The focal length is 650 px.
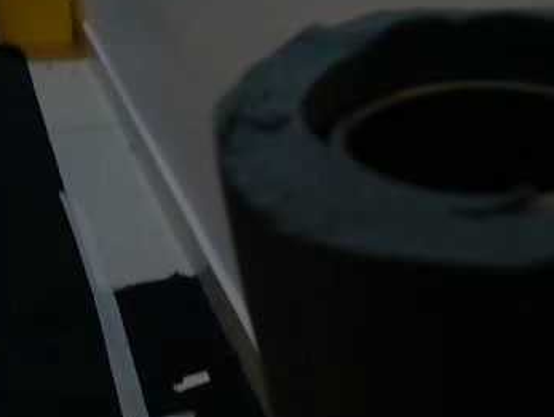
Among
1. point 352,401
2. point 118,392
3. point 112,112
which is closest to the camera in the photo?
point 352,401

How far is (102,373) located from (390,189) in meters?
0.925

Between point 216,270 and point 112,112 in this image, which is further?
point 112,112

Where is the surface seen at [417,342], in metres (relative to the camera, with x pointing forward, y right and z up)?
(0.063, 0.014, -0.013)

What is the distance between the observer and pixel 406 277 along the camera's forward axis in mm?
61

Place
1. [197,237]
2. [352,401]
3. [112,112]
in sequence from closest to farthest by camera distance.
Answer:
[352,401] → [197,237] → [112,112]

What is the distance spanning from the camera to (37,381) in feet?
3.003

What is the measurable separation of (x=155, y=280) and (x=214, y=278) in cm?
13.2

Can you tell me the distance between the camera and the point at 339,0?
0.549 m

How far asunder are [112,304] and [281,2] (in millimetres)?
578

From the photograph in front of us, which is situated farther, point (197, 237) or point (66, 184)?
point (66, 184)

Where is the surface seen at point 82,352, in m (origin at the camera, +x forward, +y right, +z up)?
(0.956, -0.270, -0.204)

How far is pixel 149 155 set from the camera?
126.0cm

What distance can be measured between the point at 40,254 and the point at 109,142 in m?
0.362

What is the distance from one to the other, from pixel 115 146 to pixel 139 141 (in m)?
0.109

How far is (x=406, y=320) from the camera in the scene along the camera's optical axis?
63mm

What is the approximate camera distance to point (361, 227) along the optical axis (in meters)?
0.064

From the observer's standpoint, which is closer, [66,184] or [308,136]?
[308,136]

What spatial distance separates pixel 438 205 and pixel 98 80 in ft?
5.320

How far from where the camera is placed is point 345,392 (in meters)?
0.071

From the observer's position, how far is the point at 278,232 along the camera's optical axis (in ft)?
0.224

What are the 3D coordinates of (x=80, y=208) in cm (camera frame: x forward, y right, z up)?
(122.4, -34.5, -0.2)

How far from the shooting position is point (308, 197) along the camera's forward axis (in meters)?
0.070
